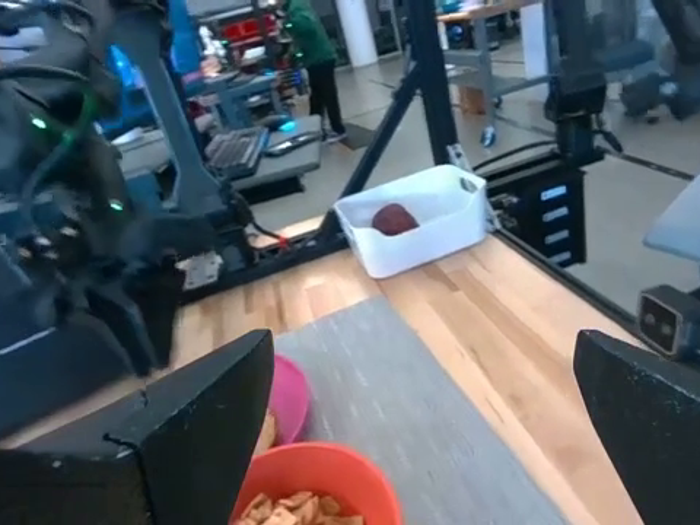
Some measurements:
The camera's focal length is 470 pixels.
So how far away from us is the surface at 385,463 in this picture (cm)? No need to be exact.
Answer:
37 centimeters
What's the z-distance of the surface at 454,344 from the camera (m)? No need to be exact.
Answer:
0.48 meters
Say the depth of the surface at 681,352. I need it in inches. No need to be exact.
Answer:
14 inches
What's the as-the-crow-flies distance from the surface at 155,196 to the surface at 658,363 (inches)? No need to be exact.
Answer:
44 inches
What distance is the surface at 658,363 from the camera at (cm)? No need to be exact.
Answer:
8 centimeters
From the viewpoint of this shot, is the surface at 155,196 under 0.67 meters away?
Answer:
no
